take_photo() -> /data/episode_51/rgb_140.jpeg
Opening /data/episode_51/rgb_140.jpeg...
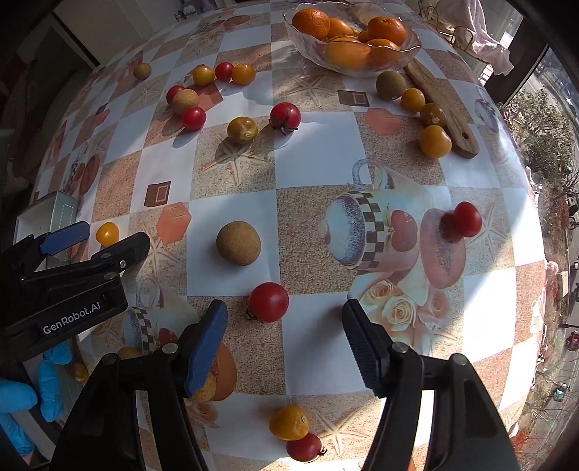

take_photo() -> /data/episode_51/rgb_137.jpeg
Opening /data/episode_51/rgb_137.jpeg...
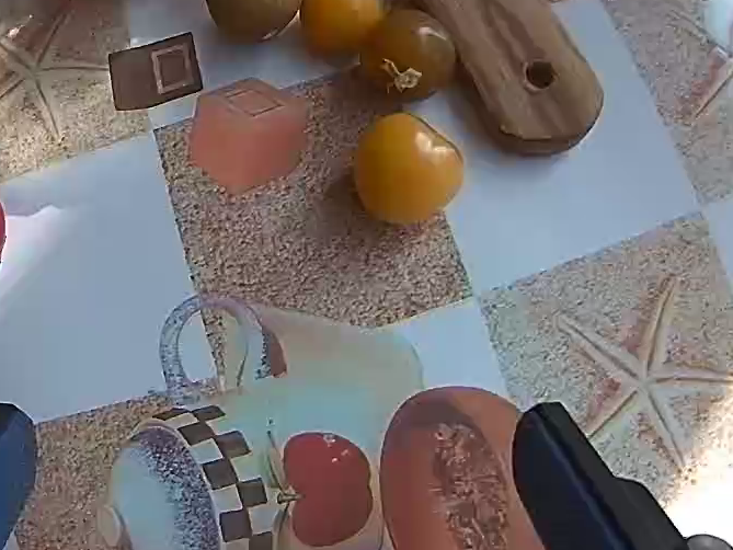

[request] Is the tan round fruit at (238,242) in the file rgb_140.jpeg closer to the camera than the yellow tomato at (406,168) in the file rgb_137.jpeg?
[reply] Yes
